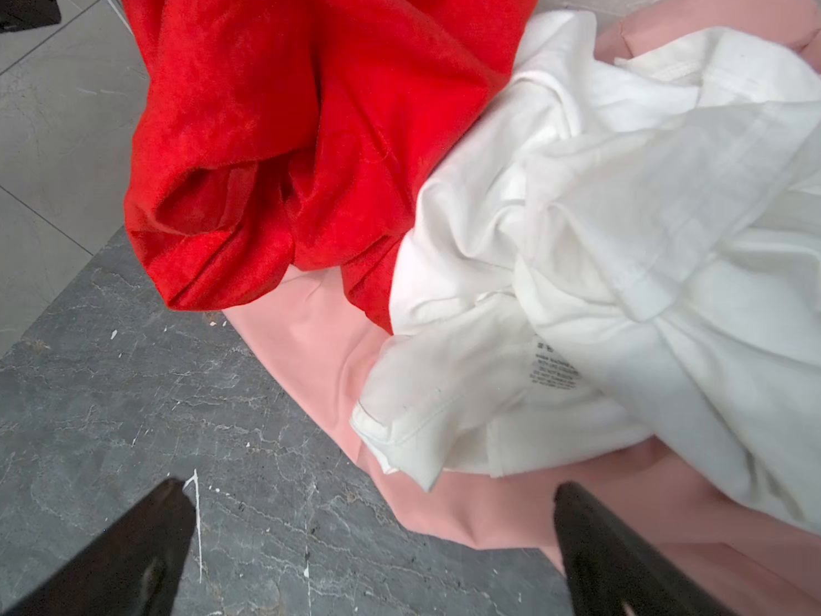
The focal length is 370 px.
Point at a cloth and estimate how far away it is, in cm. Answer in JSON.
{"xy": [326, 63], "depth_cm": 16.0}
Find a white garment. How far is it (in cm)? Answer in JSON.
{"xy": [673, 211], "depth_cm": 14.8}
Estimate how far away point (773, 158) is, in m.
0.154
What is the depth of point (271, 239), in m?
0.186
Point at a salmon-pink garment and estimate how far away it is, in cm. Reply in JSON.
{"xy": [765, 566], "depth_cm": 14.6}
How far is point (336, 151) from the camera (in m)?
0.172
